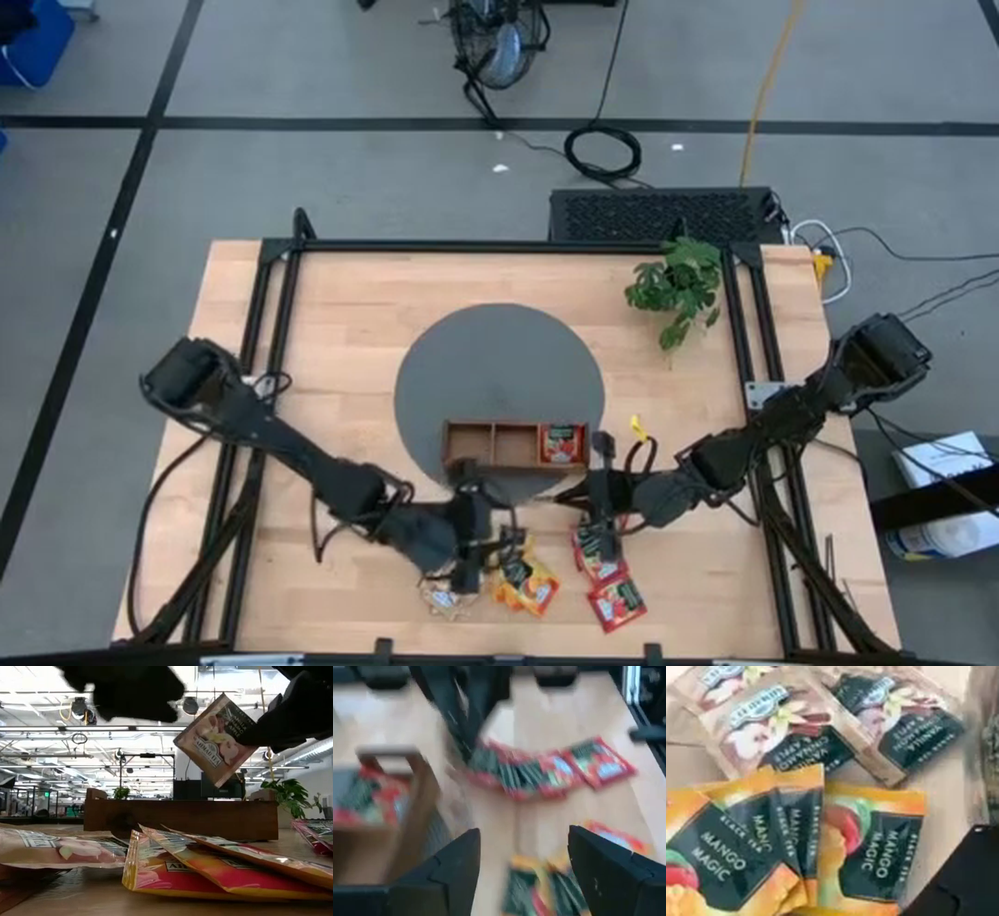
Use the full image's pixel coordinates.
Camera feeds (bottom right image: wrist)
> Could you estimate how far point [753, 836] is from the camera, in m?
It's roughly 0.227 m from the lens.
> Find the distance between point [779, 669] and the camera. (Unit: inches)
About 11.4 in.
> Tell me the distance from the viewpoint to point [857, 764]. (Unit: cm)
Depth: 26.0 cm.
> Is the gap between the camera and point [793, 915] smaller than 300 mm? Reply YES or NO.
YES.
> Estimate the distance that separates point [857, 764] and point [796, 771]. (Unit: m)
~0.031 m
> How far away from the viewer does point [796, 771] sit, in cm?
24.7 cm or so.
